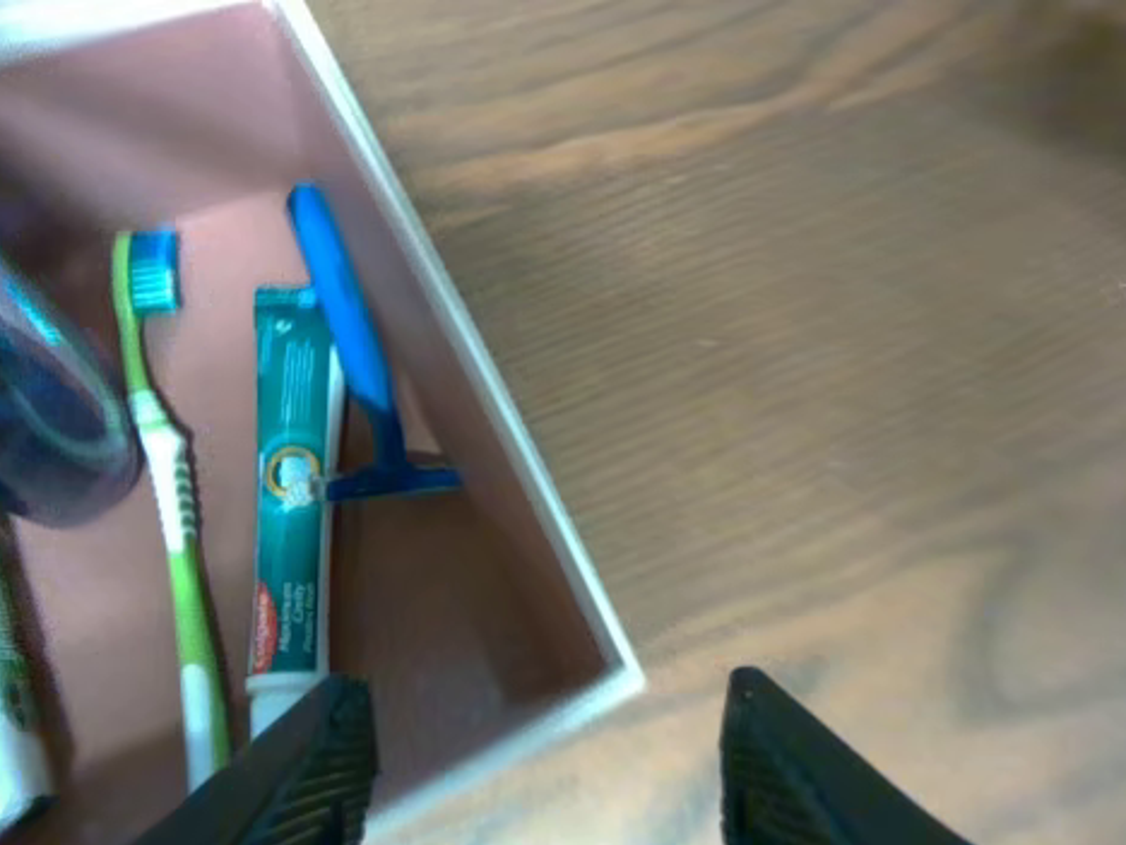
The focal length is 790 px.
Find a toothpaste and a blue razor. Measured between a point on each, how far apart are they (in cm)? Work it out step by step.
Toothpaste: at (299, 386), depth ~ 23.0 cm
Blue razor: at (386, 480), depth ~ 23.5 cm
Offset in the image plane ~ 3.7 cm
Depth offset = 23.5 - 23.0 = 0.5 cm
Straight-line distance = sqrt(offset in the image plane**2 + depth offset**2) = sqrt(3.7**2 + 0.5**2) = 3.7 cm
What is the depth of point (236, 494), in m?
0.231
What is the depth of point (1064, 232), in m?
0.308
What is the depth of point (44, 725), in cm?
20.4
